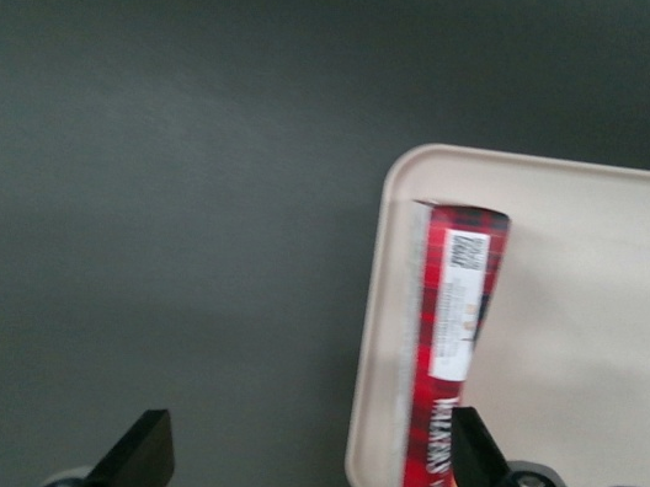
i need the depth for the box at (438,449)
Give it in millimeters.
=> 236 mm
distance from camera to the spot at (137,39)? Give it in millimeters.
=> 339 mm
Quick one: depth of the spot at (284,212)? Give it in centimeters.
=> 34.0 cm
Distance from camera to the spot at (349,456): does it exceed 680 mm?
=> no
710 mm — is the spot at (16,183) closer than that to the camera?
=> yes
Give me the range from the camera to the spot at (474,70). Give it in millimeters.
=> 314 mm
